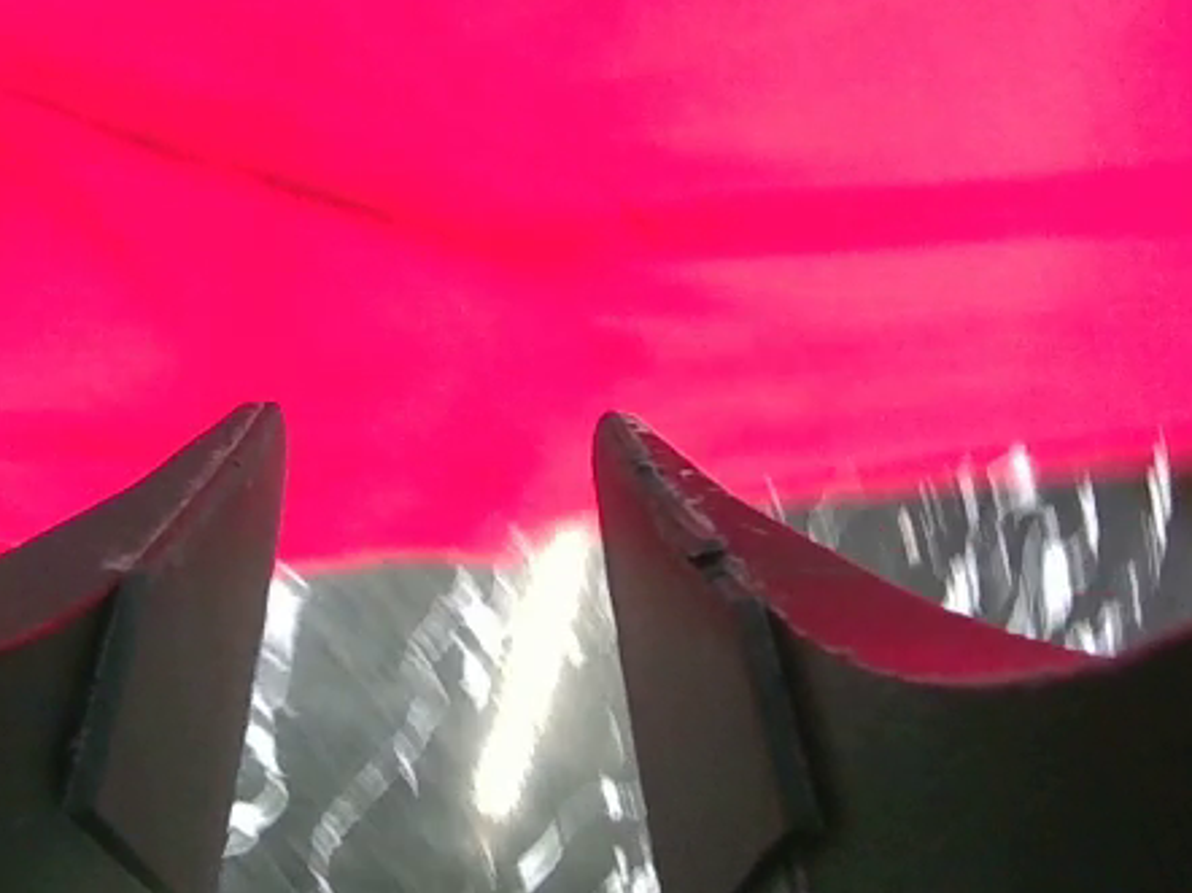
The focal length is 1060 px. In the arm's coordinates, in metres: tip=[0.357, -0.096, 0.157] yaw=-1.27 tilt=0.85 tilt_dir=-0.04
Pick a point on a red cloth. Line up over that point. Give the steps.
Red cloth: pixel (211, 93)
Going straight down, the gripper lands at: (262, 339)
Offset right in the image ≈ -0.012 m
Offset up in the image ≈ 0.062 m
Image right, in the arm's axes = (cos(yaw), sin(yaw)) = (cos(-1.27), sin(-1.27)) = (0.296, -0.955)
Image up, in the arm's axes = (-sin(yaw), cos(yaw)) = (0.955, 0.296)
Move = offset right × image right + offset up × image up = -0.012 × (0.296, -0.955) + 0.062 × (0.955, 0.296) = (0.056, 0.030) m
Goal = tip + move = (0.357, -0.096) + (0.056, 0.030) = (0.413, -0.066) m
Length of the move = √(0.056² + 0.030²) = 0.064 m
Lined up already (within 0.02 m)? 0.064 ≥ 0.02, so no
